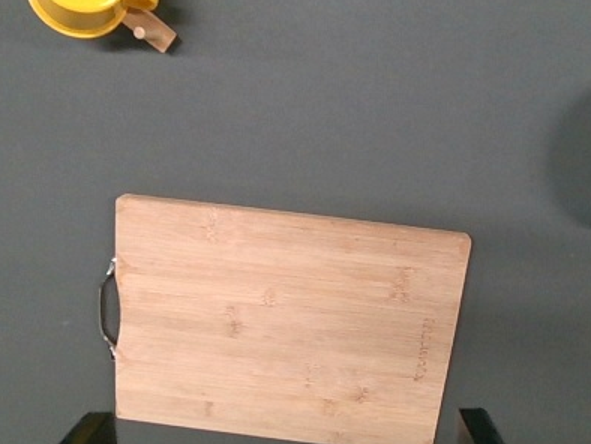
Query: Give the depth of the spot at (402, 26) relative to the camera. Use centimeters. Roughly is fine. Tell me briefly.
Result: It's roughly 49 cm from the lens.
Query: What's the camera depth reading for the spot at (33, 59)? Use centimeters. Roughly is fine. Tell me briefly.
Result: It's roughly 53 cm from the lens.
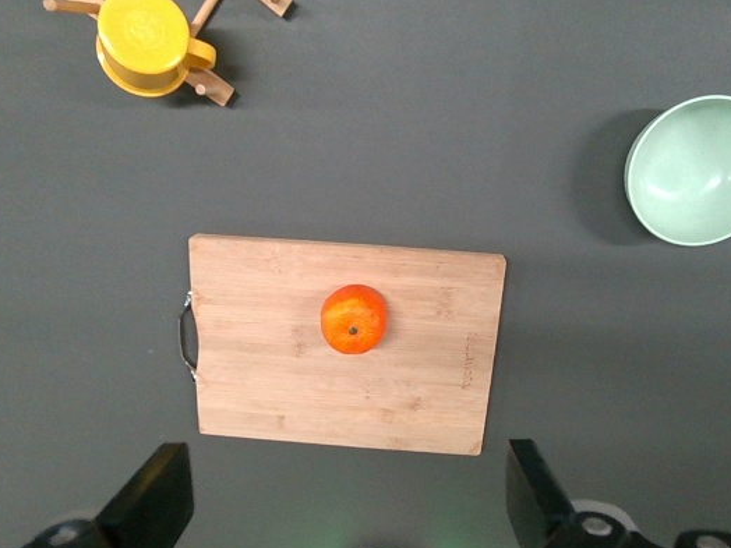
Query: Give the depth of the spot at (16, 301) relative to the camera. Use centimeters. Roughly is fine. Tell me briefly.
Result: It's roughly 62 cm from the lens.
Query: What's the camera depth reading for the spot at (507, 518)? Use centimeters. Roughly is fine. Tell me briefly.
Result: It's roughly 65 cm from the lens.
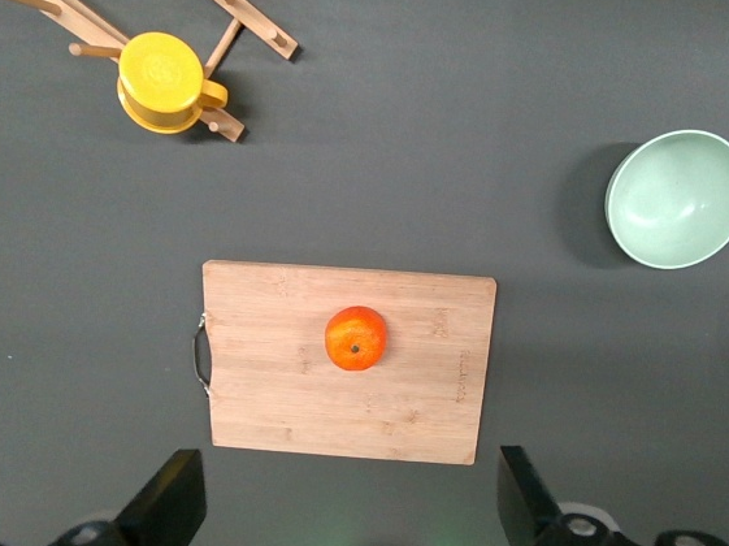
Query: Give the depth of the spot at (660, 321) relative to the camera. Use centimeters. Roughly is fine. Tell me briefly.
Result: It's roughly 56 cm from the lens.
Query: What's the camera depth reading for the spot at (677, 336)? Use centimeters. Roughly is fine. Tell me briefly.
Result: It's roughly 56 cm from the lens.
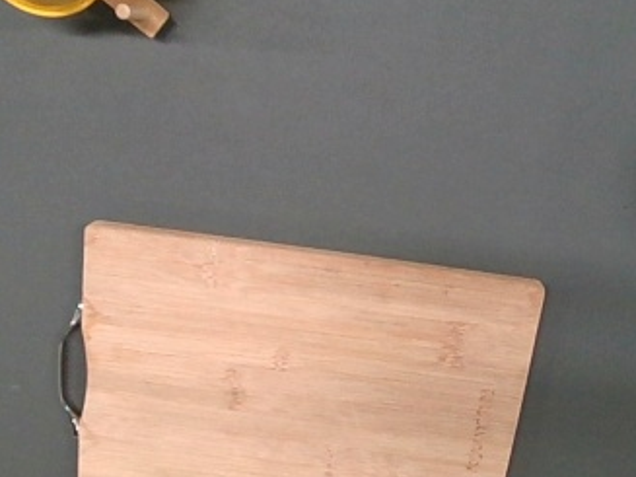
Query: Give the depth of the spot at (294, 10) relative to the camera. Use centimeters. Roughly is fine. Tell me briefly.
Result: It's roughly 51 cm from the lens.
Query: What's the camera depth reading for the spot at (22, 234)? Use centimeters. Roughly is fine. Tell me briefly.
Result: It's roughly 56 cm from the lens.
